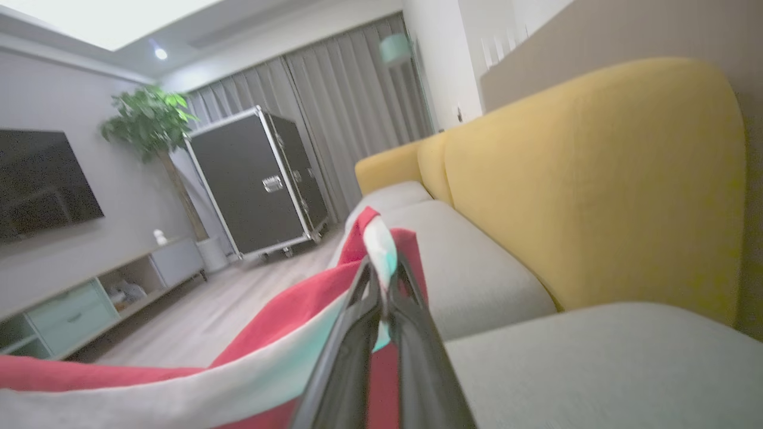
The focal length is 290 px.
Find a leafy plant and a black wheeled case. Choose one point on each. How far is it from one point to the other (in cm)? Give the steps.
Leafy plant: at (149, 119), depth ≈ 270.2 cm
Black wheeled case: at (256, 178), depth ≈ 249.9 cm
Offset across the image ≈ 127.2 cm
Depth offset = 270.2 − 249.9 = 20.3 cm
Total distance = √(offset across the image² + depth offset²) = √(127.2² + 20.3²) = 128.8 cm
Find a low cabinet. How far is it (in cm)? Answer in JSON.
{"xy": [77, 298], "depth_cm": 172.6}
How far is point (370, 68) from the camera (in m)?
3.258
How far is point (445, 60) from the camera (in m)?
2.052
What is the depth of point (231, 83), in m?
3.347
